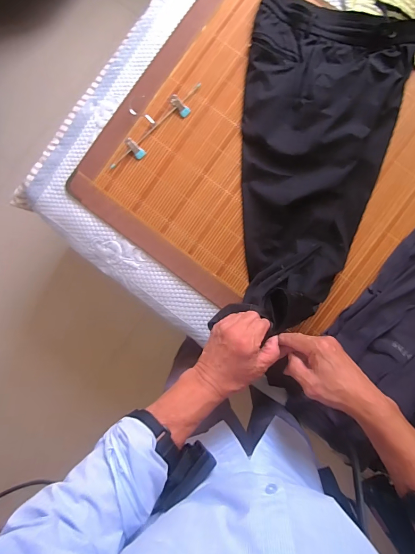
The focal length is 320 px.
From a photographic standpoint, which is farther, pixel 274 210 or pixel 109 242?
pixel 109 242

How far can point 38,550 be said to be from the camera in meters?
0.280

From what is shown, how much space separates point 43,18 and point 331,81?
125.0cm

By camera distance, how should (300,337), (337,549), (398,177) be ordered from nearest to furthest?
(337,549) < (300,337) < (398,177)

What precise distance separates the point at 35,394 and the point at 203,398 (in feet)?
5.049

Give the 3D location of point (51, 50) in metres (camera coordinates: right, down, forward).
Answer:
(-0.637, -0.933, 1.262)

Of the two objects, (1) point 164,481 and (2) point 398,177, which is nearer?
(1) point 164,481

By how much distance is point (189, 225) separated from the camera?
0.781 metres

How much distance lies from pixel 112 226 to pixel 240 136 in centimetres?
38.6

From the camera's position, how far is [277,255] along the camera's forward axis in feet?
2.439

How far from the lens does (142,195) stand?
30.90 inches

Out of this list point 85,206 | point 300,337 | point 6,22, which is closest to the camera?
point 300,337

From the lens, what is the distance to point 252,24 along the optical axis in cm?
70.9

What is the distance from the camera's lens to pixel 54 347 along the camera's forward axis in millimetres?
1650

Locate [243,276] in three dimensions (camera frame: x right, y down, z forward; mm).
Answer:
(91, -6, 768)

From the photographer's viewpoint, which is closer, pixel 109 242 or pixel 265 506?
pixel 265 506

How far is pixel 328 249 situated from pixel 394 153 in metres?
0.277

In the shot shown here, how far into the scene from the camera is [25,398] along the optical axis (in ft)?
5.434

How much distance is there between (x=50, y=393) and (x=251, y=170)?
1515 mm

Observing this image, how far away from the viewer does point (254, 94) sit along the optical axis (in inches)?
28.04

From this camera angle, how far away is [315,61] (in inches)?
27.01

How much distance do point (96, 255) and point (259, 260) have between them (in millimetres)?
411

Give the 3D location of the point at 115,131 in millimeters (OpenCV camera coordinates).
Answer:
(-226, -363, 772)
